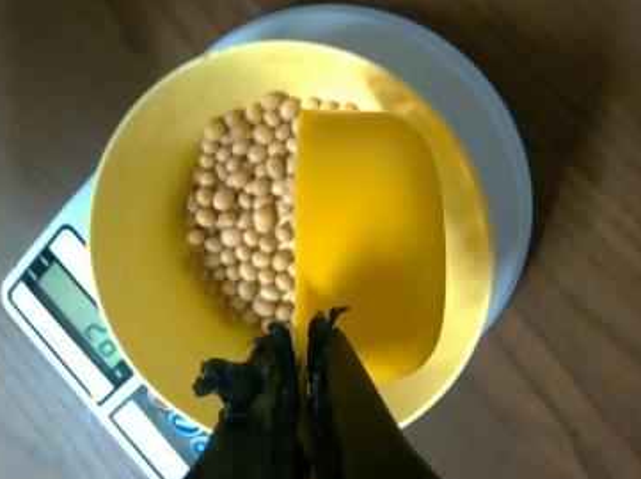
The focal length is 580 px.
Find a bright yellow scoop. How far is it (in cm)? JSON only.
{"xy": [370, 201], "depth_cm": 12.1}
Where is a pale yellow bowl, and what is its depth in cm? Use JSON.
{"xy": [173, 332], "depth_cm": 19.2}
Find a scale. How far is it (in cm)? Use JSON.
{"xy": [50, 300], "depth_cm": 26.1}
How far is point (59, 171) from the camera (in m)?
0.273
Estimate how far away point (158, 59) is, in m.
0.257
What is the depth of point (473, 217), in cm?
15.1
